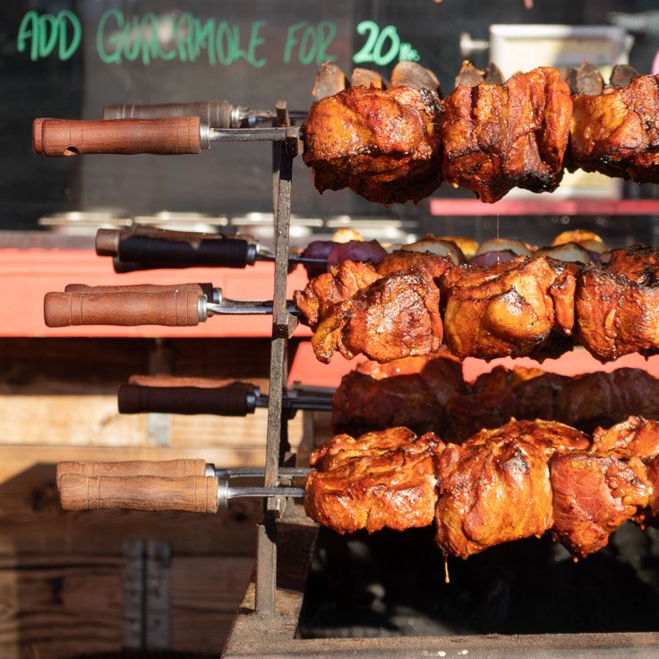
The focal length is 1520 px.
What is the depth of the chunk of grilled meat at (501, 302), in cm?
277.9
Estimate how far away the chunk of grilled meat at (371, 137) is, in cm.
268.0
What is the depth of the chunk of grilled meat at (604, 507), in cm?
256.1
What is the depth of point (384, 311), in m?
2.77
